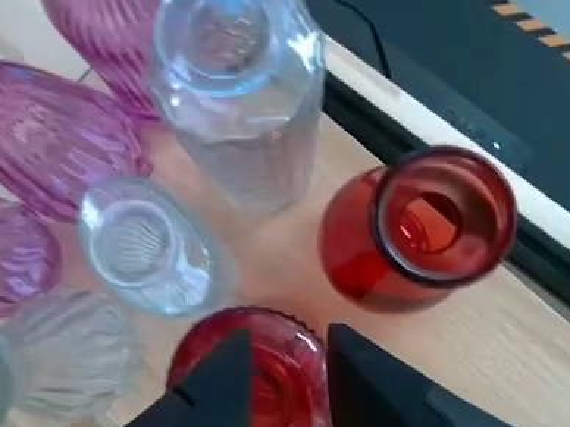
The depth of the red vase located at <419, 217> is 0.152 m.
The red vase located at <419, 217> is roughly 0.042 m across.
